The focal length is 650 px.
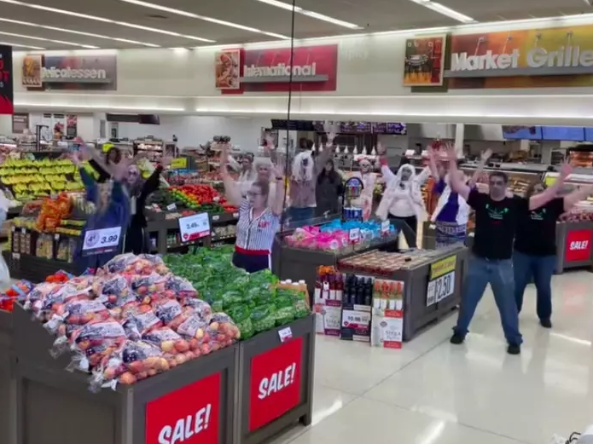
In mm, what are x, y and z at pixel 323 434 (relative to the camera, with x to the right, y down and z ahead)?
(183, 1419, 4379)

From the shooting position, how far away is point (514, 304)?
618cm

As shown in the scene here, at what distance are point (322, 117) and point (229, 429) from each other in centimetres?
1333

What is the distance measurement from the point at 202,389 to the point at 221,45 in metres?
15.6

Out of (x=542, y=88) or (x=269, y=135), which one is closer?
(x=542, y=88)

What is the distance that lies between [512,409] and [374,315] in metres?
1.73

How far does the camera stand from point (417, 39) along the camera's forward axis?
1446cm

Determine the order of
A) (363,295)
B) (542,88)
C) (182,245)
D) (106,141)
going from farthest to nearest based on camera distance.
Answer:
(106,141) → (542,88) → (182,245) → (363,295)

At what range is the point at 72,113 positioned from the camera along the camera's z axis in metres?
22.5

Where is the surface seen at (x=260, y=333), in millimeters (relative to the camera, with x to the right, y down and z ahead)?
(-214, 670, 3933)

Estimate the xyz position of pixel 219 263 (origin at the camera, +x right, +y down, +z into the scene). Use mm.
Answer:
(-563, 307, 4820)

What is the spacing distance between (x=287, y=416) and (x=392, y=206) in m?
5.22

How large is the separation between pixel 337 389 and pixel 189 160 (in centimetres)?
1079

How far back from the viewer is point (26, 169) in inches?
477

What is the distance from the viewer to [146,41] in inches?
695

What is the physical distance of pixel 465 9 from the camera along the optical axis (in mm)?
11800

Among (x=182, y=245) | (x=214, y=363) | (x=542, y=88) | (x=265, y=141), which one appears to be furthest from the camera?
(x=265, y=141)

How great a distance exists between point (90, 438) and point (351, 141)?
48.3 ft

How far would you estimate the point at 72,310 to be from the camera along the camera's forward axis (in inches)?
129

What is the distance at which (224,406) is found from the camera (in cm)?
367

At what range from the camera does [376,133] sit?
1640 cm

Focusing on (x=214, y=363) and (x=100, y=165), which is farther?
(x=100, y=165)

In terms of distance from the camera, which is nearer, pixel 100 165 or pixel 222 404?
pixel 222 404
